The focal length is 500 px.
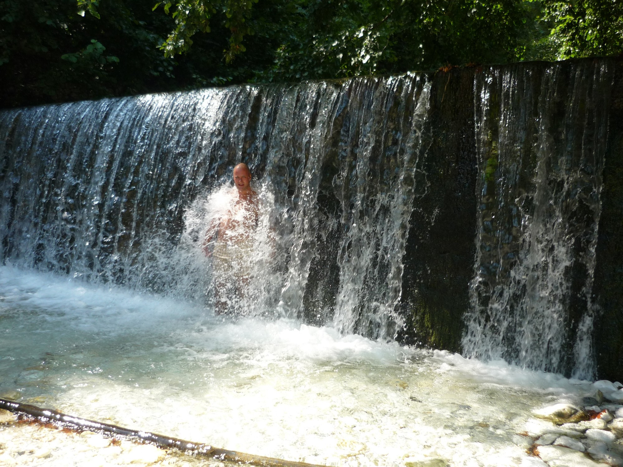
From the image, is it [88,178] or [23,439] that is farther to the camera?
[88,178]

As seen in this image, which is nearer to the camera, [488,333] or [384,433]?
[384,433]

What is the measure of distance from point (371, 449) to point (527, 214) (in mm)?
2425

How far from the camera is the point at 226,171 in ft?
19.0

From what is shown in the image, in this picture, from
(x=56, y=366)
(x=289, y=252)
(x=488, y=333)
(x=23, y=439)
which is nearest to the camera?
(x=23, y=439)

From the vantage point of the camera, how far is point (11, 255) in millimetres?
7562

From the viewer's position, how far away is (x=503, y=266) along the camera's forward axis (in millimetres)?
4086

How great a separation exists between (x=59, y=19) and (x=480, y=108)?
375 inches

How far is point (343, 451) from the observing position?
2469 millimetres

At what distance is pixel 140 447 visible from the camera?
2.39m

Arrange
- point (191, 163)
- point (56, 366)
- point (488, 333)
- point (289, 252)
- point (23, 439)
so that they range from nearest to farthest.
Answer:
point (23, 439), point (56, 366), point (488, 333), point (289, 252), point (191, 163)

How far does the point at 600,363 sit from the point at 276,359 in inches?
94.8

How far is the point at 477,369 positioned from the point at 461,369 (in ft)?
0.41

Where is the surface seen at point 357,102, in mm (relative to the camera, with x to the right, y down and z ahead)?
(453, -1283, 4902)

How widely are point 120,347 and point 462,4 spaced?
284 inches

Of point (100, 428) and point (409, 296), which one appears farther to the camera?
point (409, 296)

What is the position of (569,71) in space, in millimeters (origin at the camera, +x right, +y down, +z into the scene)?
(2028, -1273, 3939)

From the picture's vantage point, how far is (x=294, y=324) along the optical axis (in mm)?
4930

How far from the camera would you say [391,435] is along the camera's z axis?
2.66m

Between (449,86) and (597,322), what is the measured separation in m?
2.27

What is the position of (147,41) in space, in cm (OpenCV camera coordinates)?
(-383, -447, 1167)

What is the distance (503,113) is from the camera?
416 centimetres

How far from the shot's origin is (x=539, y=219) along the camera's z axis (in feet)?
13.0
